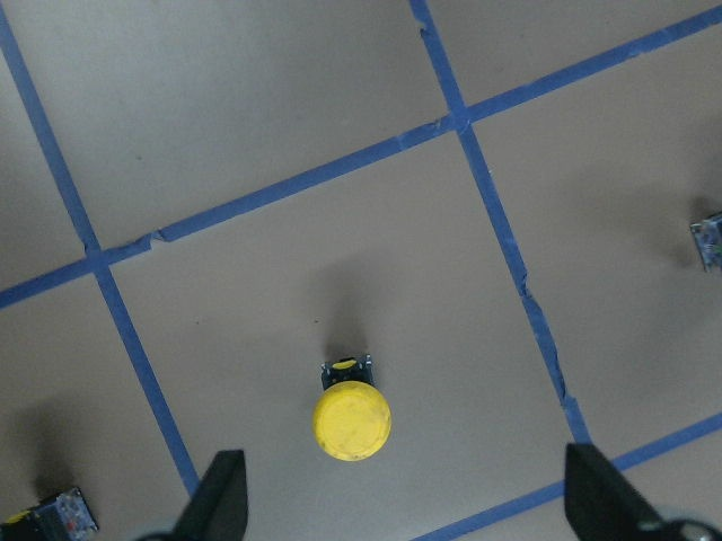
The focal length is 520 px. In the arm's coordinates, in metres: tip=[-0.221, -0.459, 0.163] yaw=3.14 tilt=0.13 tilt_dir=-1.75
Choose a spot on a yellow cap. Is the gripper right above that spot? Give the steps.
Yellow cap: pixel (352, 416)
Spot straight below the gripper: (378, 367)
Offset right in the image ≈ -0.016 m
Offset up in the image ≈ -0.012 m
Image right, in the arm's axes = (cos(yaw), sin(yaw)) = (cos(3.14), sin(3.14)) = (-1.000, 0.002)
Image up, in the arm's axes = (-sin(yaw), cos(yaw)) = (-0.002, -1.000)
Move = offset right × image right + offset up × image up = -0.016 × (-1.000, 0.002) + (-0.012) × (-0.002, -1.000) = (0.016, 0.012) m
Target = tip + move = (-0.221, -0.459) + (0.016, 0.012) = (-0.205, -0.447) m
Distance to move = √(0.016² + 0.012²) = 0.02000 m
Lined up (within 0.02 m)? 0.02000 ≥ 0.02, so no
